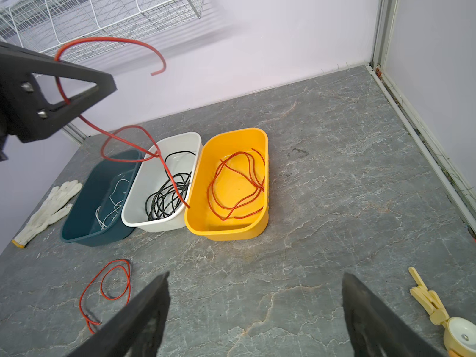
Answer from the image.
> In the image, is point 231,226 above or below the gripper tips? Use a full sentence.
In the image, point 231,226 is above the gripper tips.
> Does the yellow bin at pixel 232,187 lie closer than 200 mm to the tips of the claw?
no
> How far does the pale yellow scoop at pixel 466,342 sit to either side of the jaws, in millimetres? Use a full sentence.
Seen from the wrist camera, the pale yellow scoop at pixel 466,342 is offset from the fingertips by 228 mm right.
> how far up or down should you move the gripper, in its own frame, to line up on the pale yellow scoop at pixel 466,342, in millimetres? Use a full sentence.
The TCP, moving up or down in the tool frame to center on the pale yellow scoop at pixel 466,342, needs to go 162 mm down.
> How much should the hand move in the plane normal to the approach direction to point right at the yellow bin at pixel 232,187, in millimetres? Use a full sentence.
The sideways and vertical offset from the gripper's axis to the yellow bin at pixel 232,187 is 47 mm left and 155 mm down.
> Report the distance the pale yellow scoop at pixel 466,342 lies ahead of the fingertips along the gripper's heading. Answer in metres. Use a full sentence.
Along the gripper's pointing direction, the pale yellow scoop at pixel 466,342 lies ahead of the fingertips by 0.049 m.
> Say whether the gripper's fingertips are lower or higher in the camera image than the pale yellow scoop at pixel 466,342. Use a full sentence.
In the camera image, the gripper's fingertips appear higher than the pale yellow scoop at pixel 466,342.
